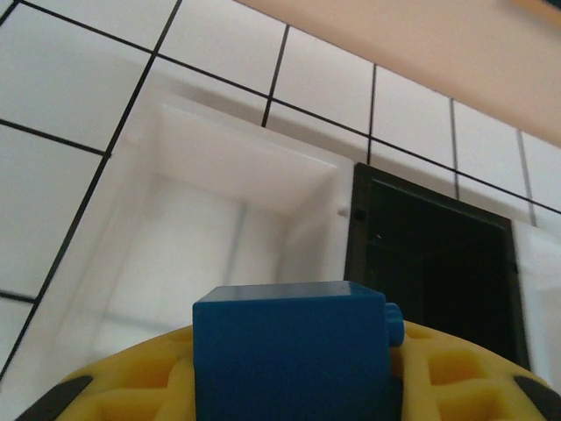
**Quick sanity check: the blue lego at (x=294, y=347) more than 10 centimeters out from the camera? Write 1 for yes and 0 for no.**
0

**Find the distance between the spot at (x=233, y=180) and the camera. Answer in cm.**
22.4 centimeters

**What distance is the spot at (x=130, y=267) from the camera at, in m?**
0.212 meters

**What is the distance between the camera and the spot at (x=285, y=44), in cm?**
33.1 centimeters

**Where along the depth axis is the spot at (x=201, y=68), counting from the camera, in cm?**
28.7 centimeters

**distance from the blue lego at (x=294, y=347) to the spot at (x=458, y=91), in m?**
0.417 meters

